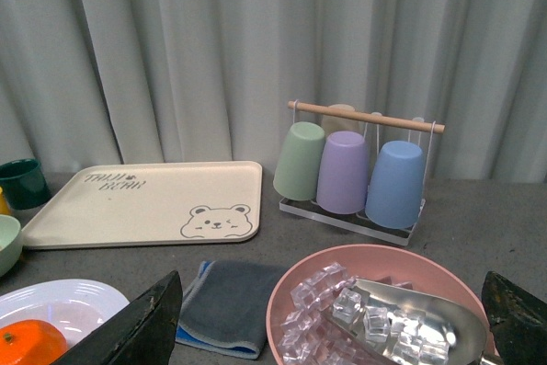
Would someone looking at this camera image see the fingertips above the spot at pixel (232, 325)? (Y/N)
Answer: Y.
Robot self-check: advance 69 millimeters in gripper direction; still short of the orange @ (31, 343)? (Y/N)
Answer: Y
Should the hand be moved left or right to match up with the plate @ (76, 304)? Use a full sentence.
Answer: With the gripper as reference, the plate @ (76, 304) sits to the left.
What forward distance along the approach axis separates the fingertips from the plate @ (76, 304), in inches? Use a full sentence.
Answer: Moving straight along its axis, the tool tip reaches the level of the plate @ (76, 304) after 9.4 inches.
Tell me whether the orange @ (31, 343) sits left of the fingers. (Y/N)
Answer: Y
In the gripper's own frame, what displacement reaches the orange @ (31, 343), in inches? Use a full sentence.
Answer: You'd move 10.2 inches to the left, 8.8 inches down and 6.1 inches forward.
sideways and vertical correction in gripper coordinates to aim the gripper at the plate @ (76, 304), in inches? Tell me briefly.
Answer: You'd move 10.7 inches to the left and 10.2 inches down.
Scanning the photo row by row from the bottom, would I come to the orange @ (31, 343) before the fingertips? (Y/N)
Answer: Y.
